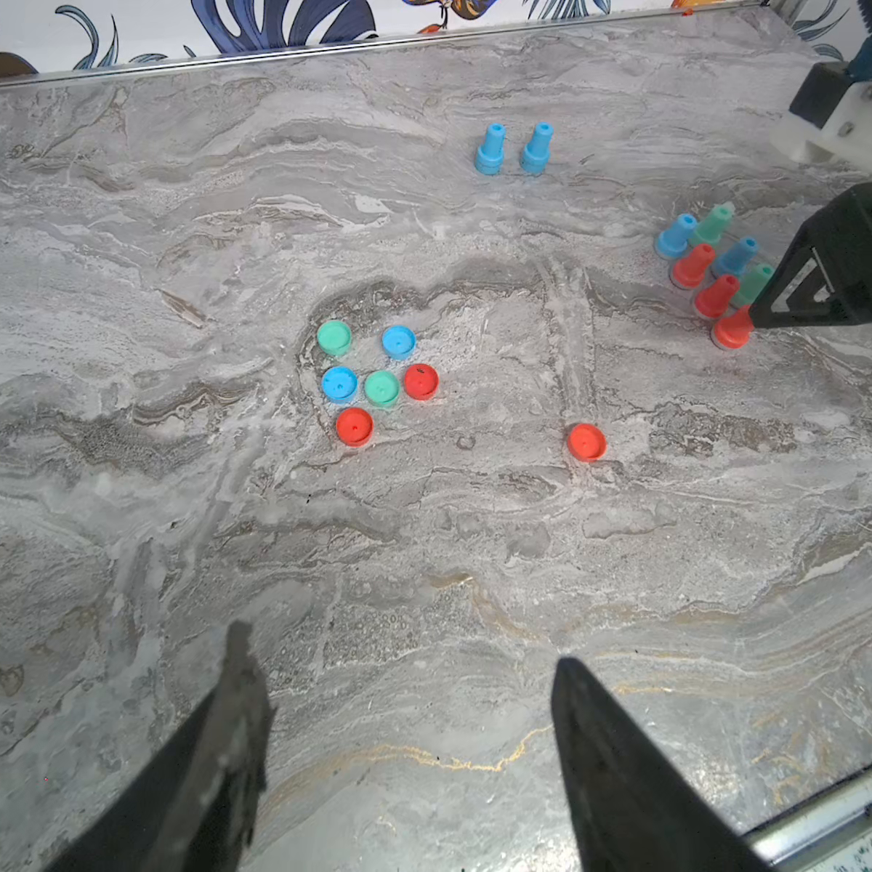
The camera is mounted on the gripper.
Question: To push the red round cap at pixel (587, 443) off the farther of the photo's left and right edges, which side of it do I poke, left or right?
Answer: Right.

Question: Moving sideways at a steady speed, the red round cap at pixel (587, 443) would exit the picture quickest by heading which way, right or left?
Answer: Right.

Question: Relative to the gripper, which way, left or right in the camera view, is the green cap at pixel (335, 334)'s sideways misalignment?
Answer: Left.

